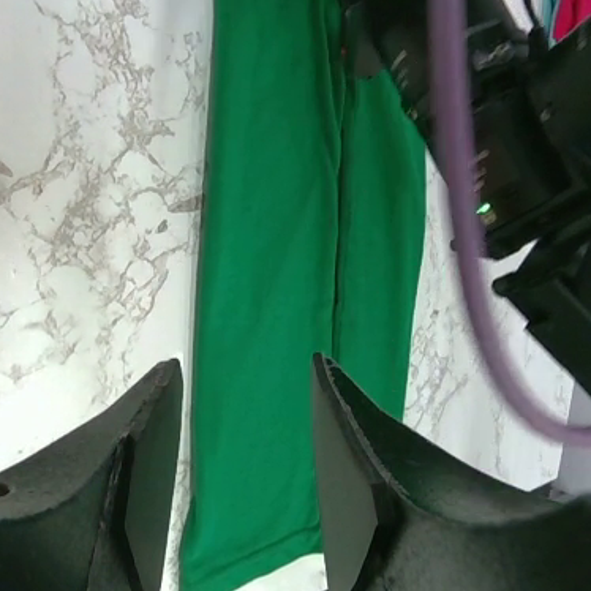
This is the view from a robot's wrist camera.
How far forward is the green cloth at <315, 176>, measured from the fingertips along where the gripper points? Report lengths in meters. 0.240 m
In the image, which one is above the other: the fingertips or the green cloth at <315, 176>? the green cloth at <315, 176>
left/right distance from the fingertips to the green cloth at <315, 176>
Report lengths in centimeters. 4.6 cm right
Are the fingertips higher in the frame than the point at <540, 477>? yes
